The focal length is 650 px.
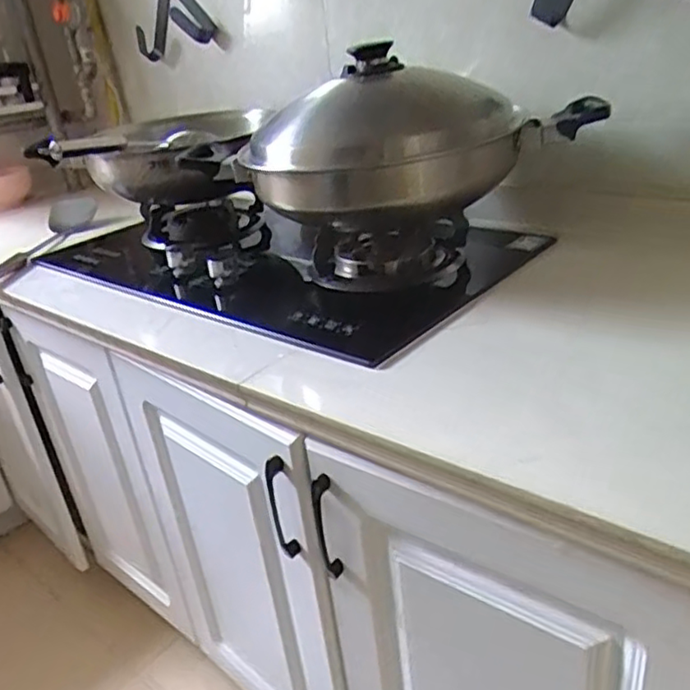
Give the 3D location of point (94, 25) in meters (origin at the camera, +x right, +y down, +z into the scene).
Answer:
(-0.533, -0.680, 1.386)

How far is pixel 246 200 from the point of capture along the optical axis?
1.13 meters

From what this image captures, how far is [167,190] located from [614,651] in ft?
2.65

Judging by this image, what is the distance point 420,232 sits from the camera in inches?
33.08

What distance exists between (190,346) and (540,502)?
1.772ft

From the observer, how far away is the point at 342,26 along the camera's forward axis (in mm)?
1047

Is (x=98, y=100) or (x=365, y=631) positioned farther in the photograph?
(x=98, y=100)

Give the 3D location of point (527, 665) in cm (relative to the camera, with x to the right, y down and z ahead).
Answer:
(15.9, 27.9, 56.8)

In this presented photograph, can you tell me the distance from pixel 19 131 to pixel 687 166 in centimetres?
123.8

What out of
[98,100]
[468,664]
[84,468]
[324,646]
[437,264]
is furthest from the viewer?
[98,100]

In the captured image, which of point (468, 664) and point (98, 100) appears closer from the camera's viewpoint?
point (468, 664)

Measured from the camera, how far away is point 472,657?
0.61 m

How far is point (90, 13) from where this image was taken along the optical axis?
54.10 inches

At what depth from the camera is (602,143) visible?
75.3cm

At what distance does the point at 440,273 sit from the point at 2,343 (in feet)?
2.40

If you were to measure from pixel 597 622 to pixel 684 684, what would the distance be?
0.07 m

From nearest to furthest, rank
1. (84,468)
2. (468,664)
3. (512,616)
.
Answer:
(512,616) → (468,664) → (84,468)

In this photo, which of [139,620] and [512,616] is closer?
[512,616]

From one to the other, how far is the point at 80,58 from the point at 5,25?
0.21 metres

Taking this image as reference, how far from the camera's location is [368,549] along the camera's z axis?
62.4 cm

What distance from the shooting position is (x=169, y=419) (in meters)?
0.81

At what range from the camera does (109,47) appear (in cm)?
138.6

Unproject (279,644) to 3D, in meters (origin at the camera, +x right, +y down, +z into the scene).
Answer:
(-0.086, 0.394, 0.858)
